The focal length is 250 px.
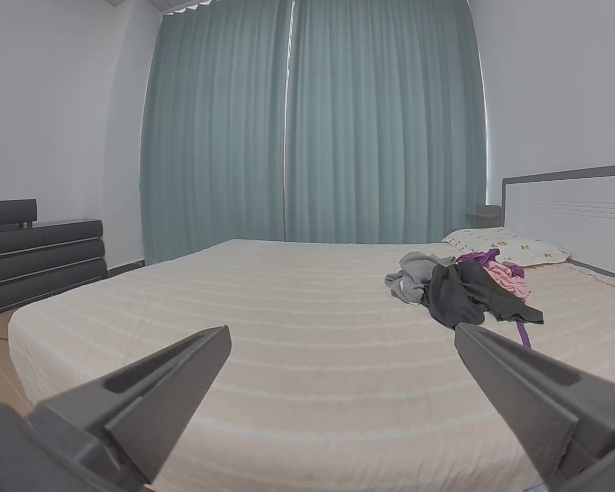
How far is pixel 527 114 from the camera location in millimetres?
977

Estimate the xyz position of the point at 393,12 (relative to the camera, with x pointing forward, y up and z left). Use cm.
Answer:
(147.2, 205.2, -69.5)

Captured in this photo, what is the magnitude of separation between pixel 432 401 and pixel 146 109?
10.390 ft

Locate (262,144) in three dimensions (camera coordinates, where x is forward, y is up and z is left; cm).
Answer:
(198.3, 85.5, 39.8)

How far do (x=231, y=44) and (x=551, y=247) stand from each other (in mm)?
2926

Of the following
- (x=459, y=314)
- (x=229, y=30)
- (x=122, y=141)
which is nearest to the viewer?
(x=459, y=314)

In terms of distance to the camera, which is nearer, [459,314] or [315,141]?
[459,314]

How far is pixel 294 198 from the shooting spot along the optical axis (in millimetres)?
2021

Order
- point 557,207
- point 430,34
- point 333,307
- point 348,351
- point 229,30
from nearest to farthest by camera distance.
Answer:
point 348,351 < point 333,307 < point 557,207 < point 430,34 < point 229,30

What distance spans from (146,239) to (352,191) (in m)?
2.24

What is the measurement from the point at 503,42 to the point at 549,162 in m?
1.01

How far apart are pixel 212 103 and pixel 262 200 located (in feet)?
3.46

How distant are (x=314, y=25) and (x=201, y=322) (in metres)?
2.40

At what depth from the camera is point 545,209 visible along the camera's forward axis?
0.92 meters

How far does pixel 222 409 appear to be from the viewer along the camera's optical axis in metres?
0.34

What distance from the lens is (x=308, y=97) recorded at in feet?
5.95

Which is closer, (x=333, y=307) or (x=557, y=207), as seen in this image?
(x=333, y=307)

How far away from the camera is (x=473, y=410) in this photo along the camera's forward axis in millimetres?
284

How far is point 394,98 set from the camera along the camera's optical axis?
1.67 m

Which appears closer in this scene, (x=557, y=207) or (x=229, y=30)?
(x=557, y=207)

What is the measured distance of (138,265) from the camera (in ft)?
8.06

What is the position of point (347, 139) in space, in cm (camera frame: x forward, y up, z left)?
(182.5, 85.5, -30.7)

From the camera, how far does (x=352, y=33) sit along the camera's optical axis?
160.6 cm
